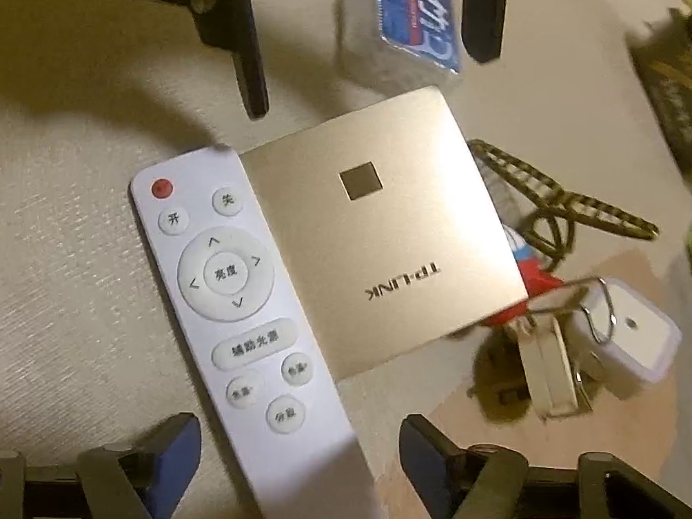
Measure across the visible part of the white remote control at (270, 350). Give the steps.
Real span ≈ 3.4 cm
Opposite edges: (202, 379), (312, 333)
Span in pixels = √((312 − 202)² + (379 − 333)²) = 119 px
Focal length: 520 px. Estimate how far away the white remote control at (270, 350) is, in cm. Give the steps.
Depth = focal length × real span / span in pixels = 520 × 3.4 / 119 = 14.9 cm
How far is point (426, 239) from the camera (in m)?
0.16
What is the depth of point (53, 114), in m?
0.14
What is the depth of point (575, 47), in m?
0.36
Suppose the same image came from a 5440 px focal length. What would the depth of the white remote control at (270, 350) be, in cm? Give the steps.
Depth = focal length × real span / span in pixels = 5440 × 3.4 / 119 = 155.4 cm
